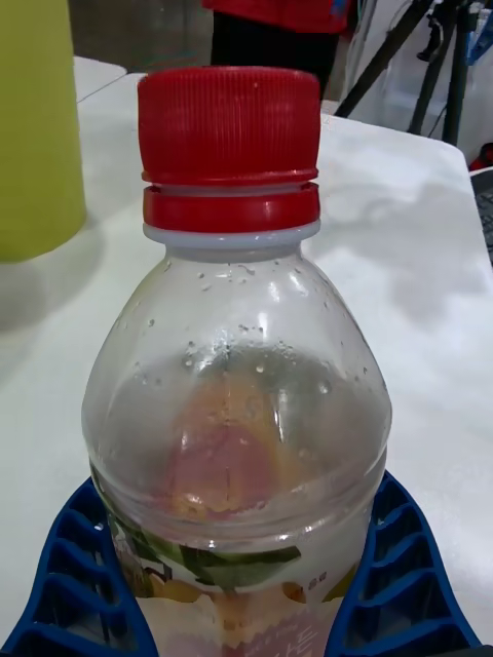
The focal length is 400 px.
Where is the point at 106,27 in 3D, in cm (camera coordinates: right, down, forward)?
(-105.0, -229.6, 302.0)

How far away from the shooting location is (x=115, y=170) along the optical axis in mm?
485

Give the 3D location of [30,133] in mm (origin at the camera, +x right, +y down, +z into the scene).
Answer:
(-160, -146, 297)

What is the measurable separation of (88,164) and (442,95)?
1.487m

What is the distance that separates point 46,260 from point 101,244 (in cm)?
5.1

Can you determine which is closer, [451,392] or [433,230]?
[451,392]

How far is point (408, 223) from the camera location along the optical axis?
487mm

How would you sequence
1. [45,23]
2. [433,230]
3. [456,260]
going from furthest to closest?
1. [433,230]
2. [456,260]
3. [45,23]

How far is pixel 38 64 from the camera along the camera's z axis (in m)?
0.274

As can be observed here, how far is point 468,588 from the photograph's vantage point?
0.750 feet

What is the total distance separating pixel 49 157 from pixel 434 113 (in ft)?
5.292

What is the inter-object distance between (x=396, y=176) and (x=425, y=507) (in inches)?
18.39

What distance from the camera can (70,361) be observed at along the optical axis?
0.298 metres

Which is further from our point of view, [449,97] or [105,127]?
[449,97]

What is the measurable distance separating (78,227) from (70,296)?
94 millimetres

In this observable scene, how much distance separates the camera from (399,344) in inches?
13.81

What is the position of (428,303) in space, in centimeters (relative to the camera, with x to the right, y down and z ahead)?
(17.9, -2.7, 39.3)

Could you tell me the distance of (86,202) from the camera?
17.10 inches

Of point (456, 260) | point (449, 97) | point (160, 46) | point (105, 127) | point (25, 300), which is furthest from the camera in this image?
point (160, 46)

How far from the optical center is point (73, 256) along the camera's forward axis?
375mm

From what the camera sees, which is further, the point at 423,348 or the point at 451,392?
the point at 423,348

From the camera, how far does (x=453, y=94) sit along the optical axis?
1.026 meters

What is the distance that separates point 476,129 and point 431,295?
2008 millimetres
